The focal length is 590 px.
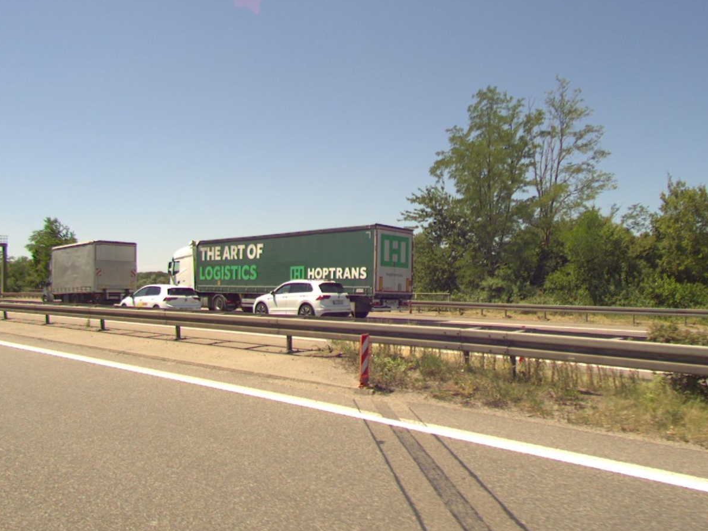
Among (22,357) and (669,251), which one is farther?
(669,251)

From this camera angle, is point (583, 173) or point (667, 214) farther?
point (583, 173)

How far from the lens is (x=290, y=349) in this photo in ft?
39.1

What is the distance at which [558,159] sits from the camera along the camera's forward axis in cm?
3545

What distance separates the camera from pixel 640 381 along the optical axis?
7.60 m

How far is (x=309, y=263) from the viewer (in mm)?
27370

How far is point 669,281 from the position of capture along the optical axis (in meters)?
26.3

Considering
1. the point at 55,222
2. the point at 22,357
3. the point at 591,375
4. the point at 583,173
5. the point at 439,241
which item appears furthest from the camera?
the point at 55,222

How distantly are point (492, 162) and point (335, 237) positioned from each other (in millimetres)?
13565

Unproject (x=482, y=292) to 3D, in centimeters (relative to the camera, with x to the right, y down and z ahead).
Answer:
(776, 159, 3525)

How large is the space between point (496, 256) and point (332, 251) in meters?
12.8

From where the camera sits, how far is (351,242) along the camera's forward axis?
25.6m

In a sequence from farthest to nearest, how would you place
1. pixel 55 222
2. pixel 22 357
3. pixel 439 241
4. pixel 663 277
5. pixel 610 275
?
1. pixel 55 222
2. pixel 610 275
3. pixel 663 277
4. pixel 439 241
5. pixel 22 357

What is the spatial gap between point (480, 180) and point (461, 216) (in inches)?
161

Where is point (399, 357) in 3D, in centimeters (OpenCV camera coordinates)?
(74, 143, 939)

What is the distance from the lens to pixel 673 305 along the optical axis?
25849mm

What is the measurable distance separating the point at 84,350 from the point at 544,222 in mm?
25270

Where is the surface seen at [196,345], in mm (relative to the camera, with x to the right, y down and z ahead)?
(-3403, 1685, 12936)

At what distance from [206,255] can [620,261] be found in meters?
22.3

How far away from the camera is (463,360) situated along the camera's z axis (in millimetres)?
8553

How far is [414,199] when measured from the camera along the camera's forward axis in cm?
3683

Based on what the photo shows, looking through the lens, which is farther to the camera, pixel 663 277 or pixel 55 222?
pixel 55 222

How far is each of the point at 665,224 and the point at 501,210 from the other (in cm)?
876
